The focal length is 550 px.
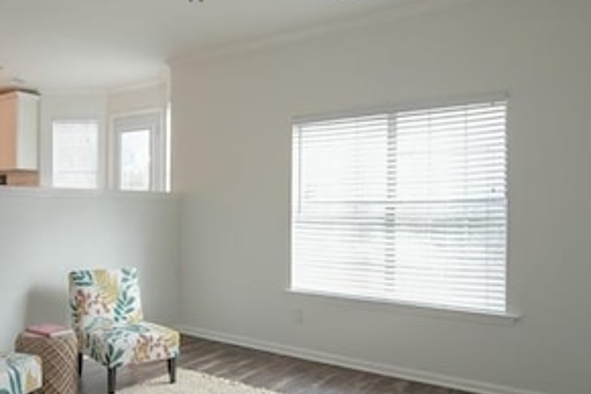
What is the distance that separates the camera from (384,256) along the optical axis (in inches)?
177

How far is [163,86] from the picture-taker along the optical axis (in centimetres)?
632

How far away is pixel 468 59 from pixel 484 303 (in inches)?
67.2

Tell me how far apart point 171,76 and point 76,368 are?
10.6 feet

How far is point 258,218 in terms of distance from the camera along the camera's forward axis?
5.03 metres

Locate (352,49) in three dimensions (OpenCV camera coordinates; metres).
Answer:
(0.40, -1.18, 4.64)

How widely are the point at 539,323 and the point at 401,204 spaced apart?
1182mm

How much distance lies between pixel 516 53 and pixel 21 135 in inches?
209

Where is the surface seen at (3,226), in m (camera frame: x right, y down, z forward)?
(-2.15, 0.22, 3.66)

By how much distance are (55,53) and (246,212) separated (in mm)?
2446

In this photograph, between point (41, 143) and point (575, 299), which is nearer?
point (575, 299)

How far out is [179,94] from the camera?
5.51m

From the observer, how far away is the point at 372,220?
15.0 feet

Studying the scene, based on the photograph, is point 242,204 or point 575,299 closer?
point 575,299

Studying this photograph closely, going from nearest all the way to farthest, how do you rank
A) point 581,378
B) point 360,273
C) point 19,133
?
point 581,378, point 360,273, point 19,133

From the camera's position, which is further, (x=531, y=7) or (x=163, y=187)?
(x=163, y=187)

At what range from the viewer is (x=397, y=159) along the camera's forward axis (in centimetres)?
447

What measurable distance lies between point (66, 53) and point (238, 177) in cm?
210

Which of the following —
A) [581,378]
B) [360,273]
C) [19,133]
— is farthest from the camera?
[19,133]

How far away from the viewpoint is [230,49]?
516 cm

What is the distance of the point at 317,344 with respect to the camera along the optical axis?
15.5 feet

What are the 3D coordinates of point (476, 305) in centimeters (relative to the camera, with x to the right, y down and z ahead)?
(120, 76, 419)

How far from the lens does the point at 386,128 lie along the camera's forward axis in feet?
14.8
